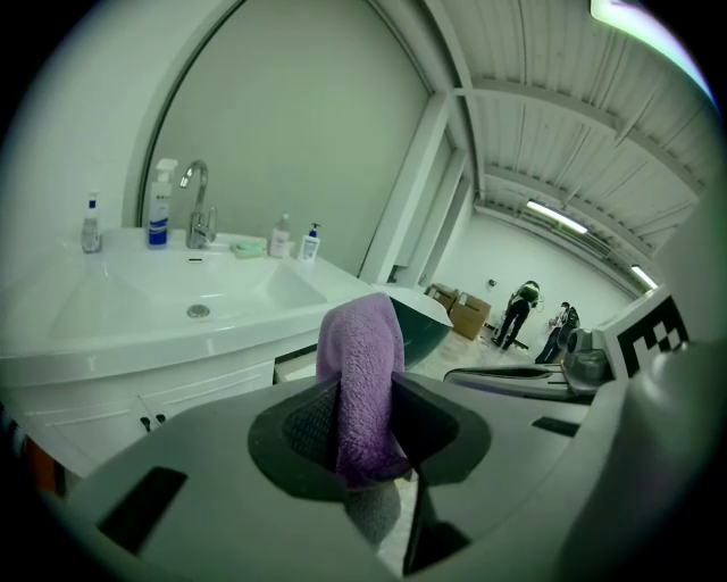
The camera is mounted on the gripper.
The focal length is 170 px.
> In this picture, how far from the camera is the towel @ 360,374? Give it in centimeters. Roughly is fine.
9 centimeters or so.
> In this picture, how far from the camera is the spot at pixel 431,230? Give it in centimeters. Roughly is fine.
224 centimeters or so.
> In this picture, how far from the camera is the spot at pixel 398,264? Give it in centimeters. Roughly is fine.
219 centimeters or so.
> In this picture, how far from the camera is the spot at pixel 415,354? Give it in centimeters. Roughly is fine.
122 centimeters or so.
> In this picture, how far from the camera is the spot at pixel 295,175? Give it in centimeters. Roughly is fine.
77 centimeters or so.
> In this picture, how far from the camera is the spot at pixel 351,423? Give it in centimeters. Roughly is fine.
8 centimeters or so.
